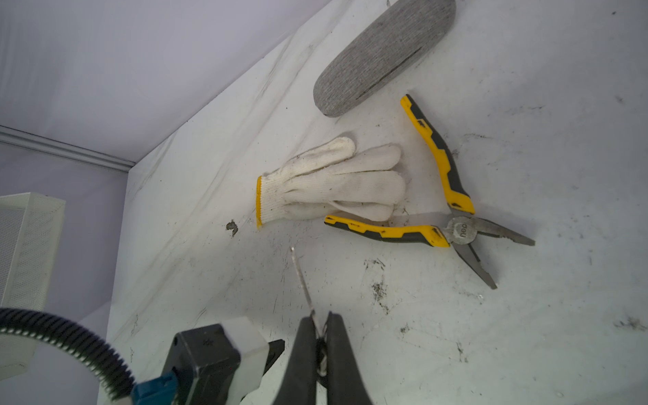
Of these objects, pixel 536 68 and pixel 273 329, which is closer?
pixel 536 68

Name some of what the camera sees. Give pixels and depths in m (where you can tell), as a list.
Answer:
- grey case [382,54]: 0.229 m
- white glove [332,185]: 0.251 m
- key [301,278]

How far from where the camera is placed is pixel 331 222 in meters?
0.252

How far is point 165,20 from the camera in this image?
35.8 centimetres

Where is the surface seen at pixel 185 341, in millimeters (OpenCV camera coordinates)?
(-82, 77, 137)

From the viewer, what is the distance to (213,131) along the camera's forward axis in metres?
0.457

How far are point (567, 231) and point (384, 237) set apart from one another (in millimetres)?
125

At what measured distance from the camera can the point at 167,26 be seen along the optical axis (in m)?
0.366

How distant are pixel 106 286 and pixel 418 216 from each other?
84.7 centimetres

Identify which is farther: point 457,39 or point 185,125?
point 185,125

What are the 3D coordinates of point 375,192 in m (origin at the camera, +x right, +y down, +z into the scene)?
(0.051, -0.010, 0.231)

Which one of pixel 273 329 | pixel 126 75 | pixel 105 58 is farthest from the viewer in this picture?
pixel 126 75

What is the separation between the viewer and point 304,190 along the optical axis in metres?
0.277

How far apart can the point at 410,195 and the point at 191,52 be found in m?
0.455

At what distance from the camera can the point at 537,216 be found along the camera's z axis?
0.173 metres

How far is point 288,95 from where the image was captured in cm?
34.9

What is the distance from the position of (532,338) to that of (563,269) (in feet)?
0.162

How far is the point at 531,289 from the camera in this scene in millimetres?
170
